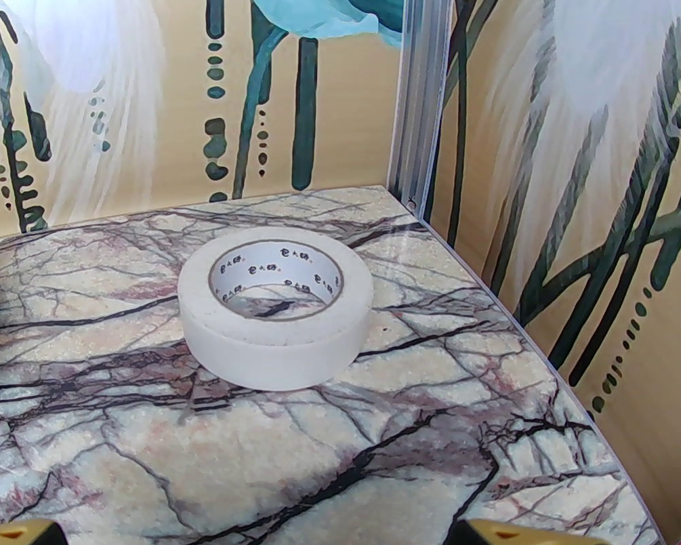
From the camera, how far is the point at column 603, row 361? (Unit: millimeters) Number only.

295

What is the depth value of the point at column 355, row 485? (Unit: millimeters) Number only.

202

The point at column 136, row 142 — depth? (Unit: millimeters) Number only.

379

